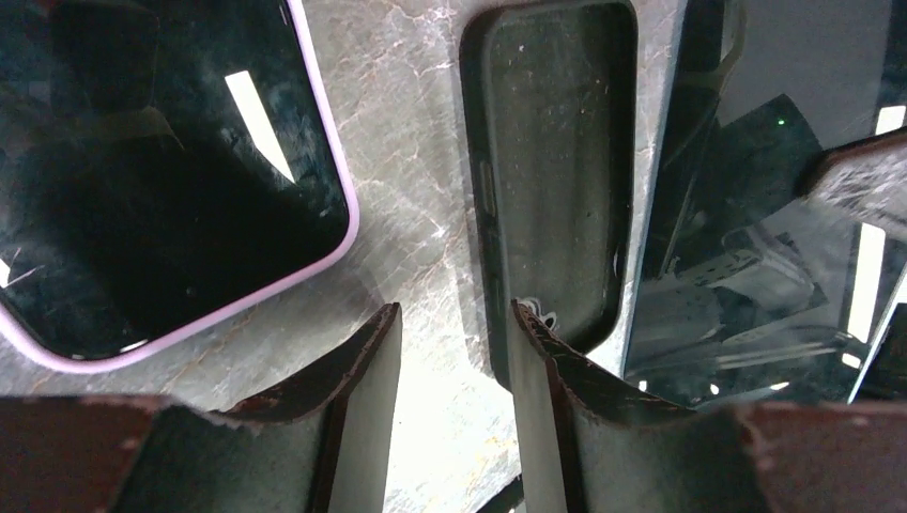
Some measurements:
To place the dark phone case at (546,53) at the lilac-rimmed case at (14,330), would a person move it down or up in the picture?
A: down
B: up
A
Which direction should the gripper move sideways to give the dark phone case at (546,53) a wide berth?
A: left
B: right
A
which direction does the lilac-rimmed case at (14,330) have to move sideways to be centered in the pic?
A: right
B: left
A
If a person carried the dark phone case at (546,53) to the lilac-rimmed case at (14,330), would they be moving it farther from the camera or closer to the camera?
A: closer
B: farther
A
